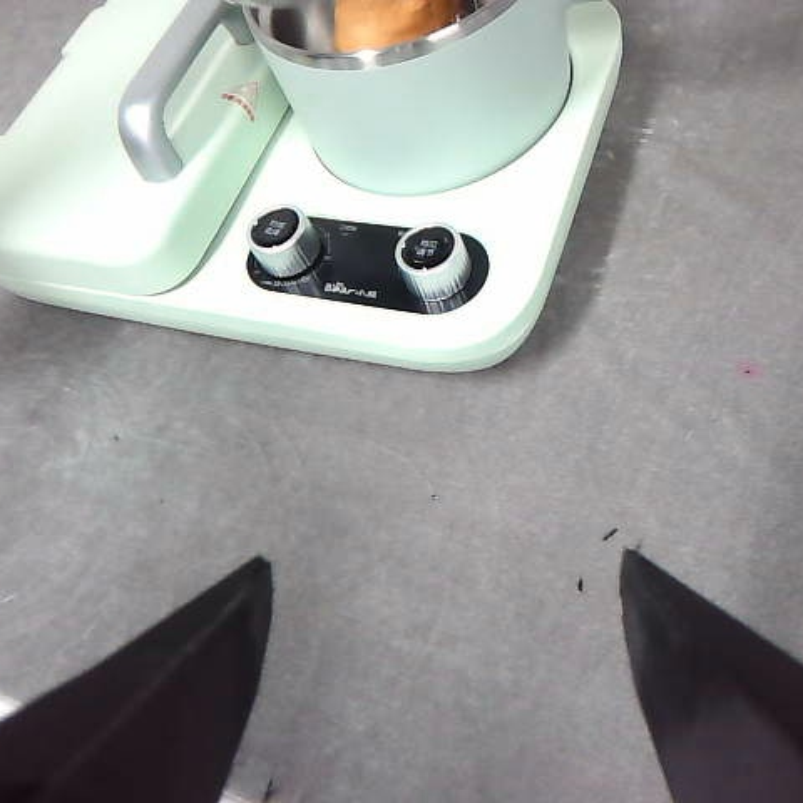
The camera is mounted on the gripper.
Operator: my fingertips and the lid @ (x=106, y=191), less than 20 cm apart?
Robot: No.
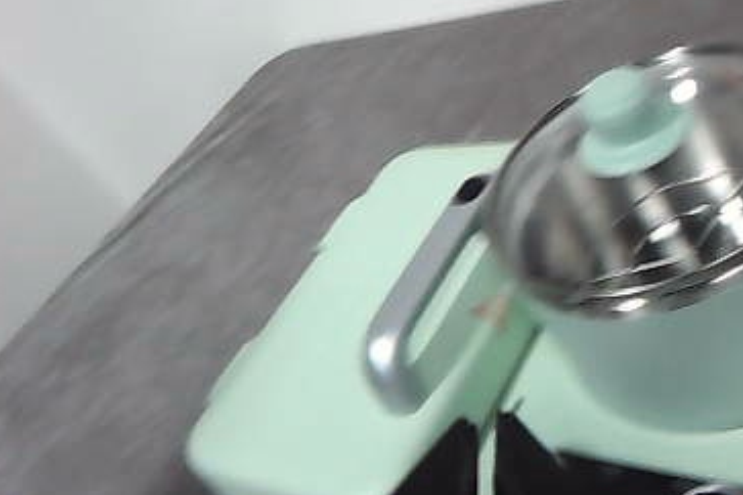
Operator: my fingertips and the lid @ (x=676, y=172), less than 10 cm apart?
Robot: No.
